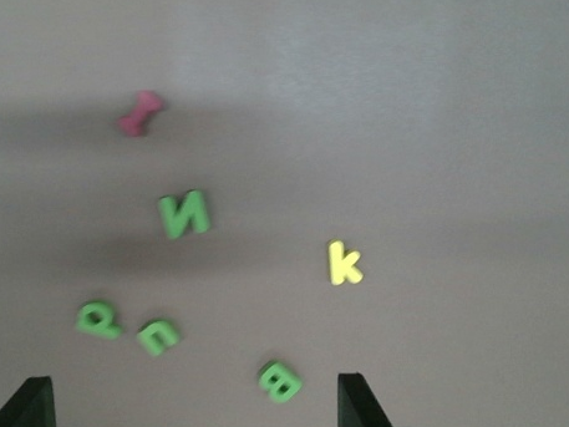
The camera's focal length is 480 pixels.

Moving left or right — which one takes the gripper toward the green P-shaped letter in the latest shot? left
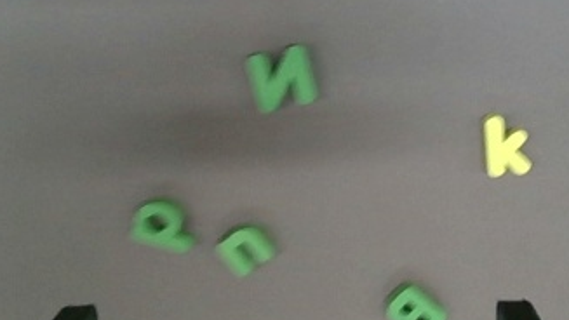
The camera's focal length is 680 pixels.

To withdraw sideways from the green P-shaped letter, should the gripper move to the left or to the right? right
